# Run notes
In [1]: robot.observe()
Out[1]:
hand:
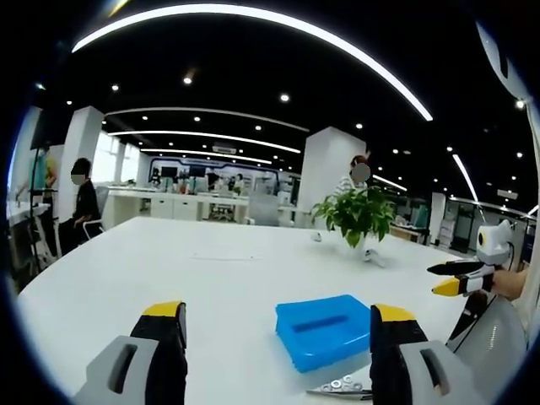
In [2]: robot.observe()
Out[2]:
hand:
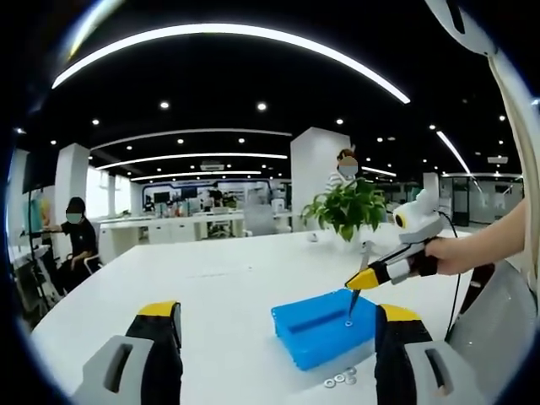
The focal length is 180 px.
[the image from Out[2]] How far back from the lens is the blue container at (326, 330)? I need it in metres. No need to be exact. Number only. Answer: 0.3
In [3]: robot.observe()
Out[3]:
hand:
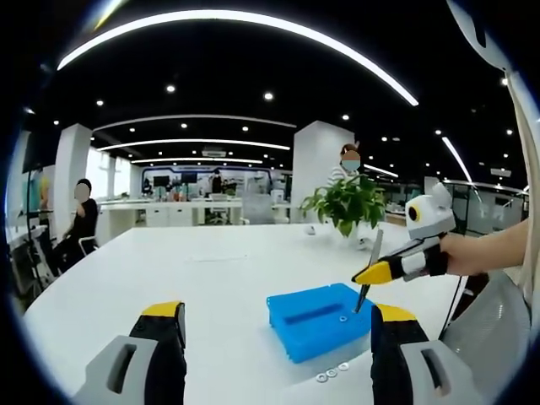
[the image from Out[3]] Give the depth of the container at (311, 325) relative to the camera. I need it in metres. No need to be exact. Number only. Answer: 0.3
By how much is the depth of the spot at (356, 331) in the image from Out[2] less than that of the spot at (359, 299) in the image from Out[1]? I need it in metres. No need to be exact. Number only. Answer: 0.2
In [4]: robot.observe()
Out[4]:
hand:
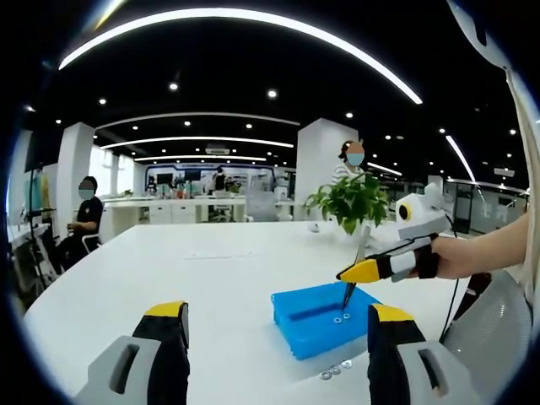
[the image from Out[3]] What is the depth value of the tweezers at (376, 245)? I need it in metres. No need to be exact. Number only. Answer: 0.2
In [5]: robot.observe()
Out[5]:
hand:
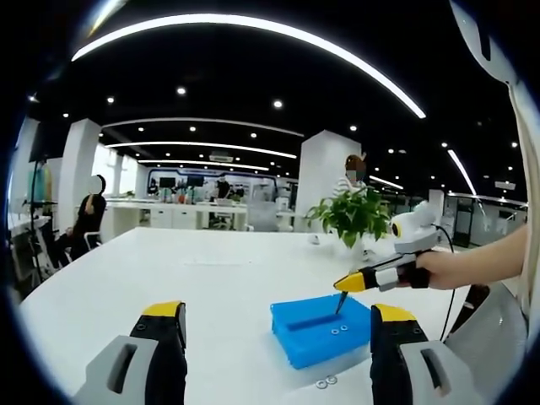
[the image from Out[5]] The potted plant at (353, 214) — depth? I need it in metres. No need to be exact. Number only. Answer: 0.7
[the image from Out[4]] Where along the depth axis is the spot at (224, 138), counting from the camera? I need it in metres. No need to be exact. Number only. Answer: 4.5
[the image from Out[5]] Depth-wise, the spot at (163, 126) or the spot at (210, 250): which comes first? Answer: spot at (210, 250)
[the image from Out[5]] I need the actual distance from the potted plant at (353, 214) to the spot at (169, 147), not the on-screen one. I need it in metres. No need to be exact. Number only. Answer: 5.8
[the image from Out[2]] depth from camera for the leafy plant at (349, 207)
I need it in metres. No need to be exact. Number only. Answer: 0.7
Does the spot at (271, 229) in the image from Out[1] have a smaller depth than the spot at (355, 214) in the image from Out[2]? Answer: no
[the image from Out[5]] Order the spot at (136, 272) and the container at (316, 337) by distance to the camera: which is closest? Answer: container at (316, 337)
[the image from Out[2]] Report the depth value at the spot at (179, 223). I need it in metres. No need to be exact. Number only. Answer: 2.3
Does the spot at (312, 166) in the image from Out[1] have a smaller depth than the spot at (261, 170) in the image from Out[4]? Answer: yes
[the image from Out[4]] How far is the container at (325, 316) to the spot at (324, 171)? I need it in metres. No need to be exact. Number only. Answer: 3.1
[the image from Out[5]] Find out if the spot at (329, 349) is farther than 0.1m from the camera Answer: yes
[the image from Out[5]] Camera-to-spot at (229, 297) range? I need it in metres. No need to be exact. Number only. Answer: 0.4
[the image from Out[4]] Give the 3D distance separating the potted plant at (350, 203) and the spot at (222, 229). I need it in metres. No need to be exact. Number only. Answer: 0.7
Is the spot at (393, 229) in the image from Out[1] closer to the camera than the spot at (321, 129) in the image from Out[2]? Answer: yes
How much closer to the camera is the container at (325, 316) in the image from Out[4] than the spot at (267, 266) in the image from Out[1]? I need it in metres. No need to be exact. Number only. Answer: 0.3
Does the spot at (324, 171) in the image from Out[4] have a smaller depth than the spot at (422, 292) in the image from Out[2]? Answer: no
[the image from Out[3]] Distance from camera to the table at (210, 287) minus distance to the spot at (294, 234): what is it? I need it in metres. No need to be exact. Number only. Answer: -0.6
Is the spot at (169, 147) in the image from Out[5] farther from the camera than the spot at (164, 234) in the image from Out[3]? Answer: yes
